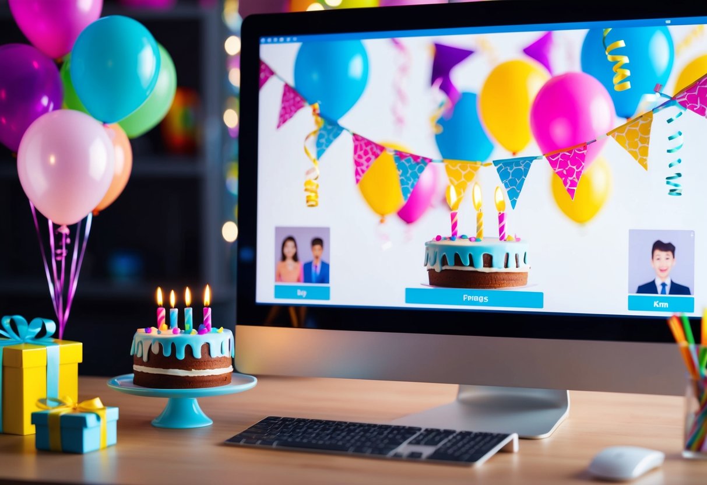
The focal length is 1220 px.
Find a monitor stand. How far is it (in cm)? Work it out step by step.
Location: (497, 411)
Endpoints: (392, 422), (569, 408)
Size in pixels = √((569 − 392)² + (422 − 408)²) = 178 px
Real size ≈ 25.2 cm
Distance = focal length × real size / size in pixels = 1220 × 25.2 / 178 = 172.7 cm
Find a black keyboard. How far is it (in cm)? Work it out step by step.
Location: (374, 441)
Endpoints: (228, 439), (516, 447)
Size in pixels = √((516 − 228)² + (447 − 439)²) = 288 px
Real size ≈ 36.7 cm
Distance = focal length × real size / size in pixels = 1220 × 36.7 / 288 = 155.5 cm
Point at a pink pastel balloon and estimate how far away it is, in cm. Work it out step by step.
Location: (65, 165)
Endpoints: (63, 224), (66, 109)
Size in pixels = √((66 − 63)² + (224 − 109)²) = 115 px
Real size ≈ 19.3 cm
Distance = focal length × real size / size in pixels = 1220 × 19.3 / 115 = 204.7 cm
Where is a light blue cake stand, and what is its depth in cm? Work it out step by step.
Location: (182, 400)
Endpoints: (108, 386), (254, 386)
Size in pixels = 254 − 108 = 146 px
Real size ≈ 20.1 cm
Distance = focal length × real size / size in pixels = 1220 × 20.1 / 146 = 168.0 cm
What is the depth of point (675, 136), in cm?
162.0
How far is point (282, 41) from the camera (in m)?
1.762
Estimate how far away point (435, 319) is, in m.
1.689
